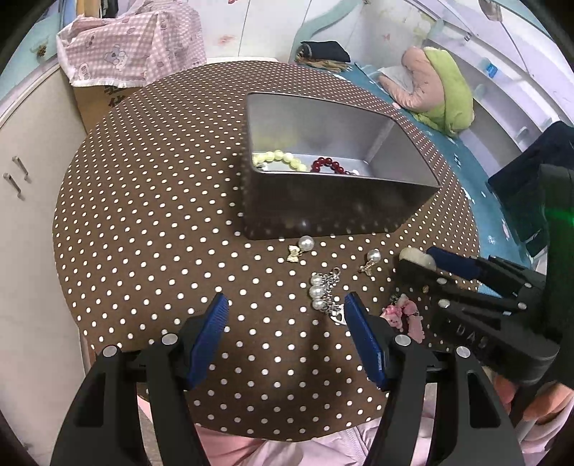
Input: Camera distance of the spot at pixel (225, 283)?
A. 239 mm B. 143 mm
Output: B. 143 mm
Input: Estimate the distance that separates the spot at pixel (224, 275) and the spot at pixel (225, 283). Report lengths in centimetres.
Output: 0.6 cm
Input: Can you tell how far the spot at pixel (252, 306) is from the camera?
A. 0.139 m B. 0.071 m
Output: A. 0.139 m
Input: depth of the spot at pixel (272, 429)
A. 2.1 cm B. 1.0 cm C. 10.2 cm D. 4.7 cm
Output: C. 10.2 cm
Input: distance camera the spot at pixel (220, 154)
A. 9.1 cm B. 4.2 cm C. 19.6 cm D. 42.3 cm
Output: C. 19.6 cm
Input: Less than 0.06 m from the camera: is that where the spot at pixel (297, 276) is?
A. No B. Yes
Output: A. No
